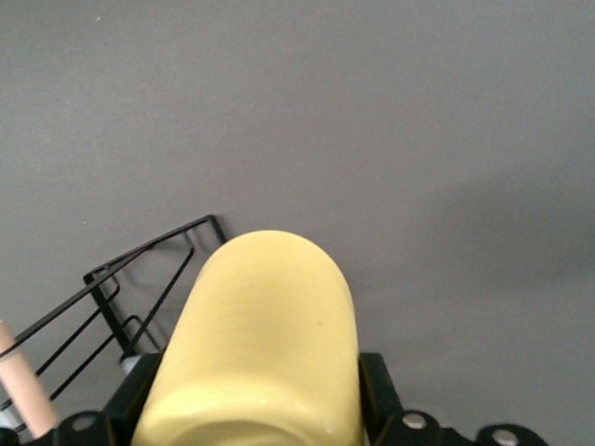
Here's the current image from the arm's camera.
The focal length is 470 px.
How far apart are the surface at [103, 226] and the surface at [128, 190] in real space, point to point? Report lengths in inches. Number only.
1.7

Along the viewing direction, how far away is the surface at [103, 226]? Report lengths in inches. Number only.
15.9

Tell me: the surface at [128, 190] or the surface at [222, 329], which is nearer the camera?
surface at [222, 329]

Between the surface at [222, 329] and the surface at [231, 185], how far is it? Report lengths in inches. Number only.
10.1

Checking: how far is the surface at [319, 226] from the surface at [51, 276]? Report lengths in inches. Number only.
9.8

